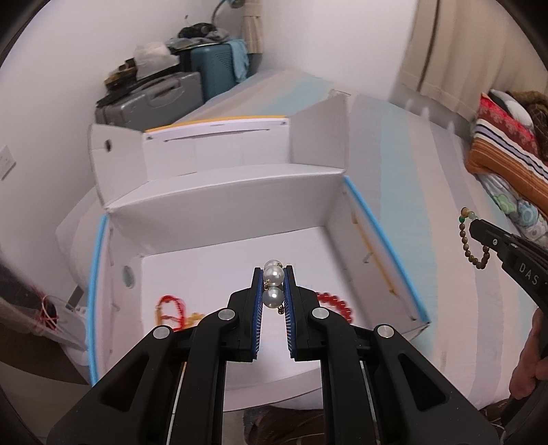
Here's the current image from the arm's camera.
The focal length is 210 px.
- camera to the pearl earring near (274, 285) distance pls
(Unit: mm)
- 114 mm.
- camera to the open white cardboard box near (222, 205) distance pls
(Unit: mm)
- 272 mm.
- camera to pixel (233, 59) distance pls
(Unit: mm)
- 827 mm.
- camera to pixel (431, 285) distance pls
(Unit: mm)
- 301 mm.
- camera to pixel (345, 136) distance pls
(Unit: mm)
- 268 mm.
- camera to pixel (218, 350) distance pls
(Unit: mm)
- 57 mm.
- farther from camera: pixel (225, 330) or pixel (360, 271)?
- My answer is pixel (360, 271).
